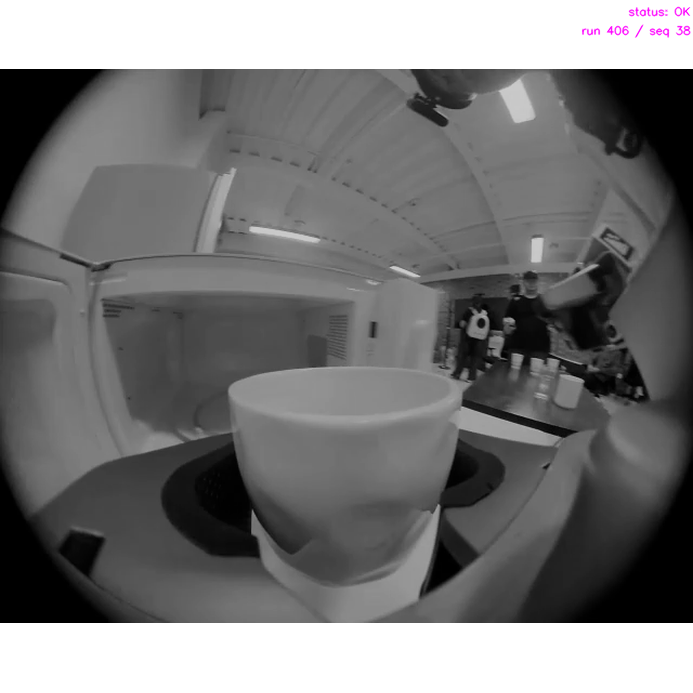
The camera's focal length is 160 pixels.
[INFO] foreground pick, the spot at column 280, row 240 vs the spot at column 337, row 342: the spot at column 337, row 342
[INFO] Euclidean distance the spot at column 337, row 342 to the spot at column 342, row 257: 446 centimeters
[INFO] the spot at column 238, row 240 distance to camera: 268 centimeters
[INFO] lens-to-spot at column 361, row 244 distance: 364 centimeters
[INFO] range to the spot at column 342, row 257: 405 centimeters
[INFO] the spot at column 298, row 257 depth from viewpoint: 352 centimeters
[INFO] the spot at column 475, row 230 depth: 229 centimeters
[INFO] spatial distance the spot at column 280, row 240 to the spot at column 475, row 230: 405 centimeters
